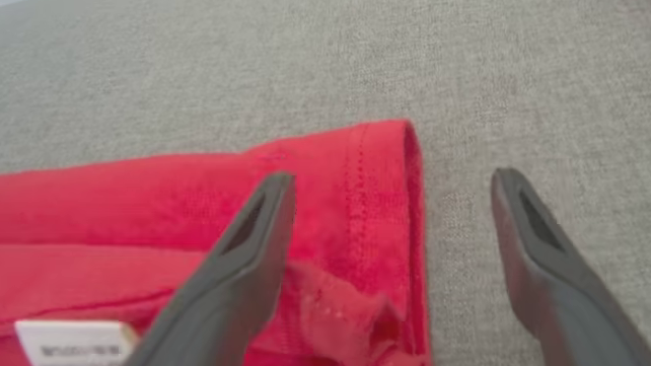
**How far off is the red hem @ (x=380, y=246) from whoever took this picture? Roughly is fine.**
Approx. 13 cm

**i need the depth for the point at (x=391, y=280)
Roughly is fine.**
Approx. 13 cm

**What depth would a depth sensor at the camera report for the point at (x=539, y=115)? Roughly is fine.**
Approx. 15 cm

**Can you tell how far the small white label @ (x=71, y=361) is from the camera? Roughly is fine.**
Approx. 12 cm

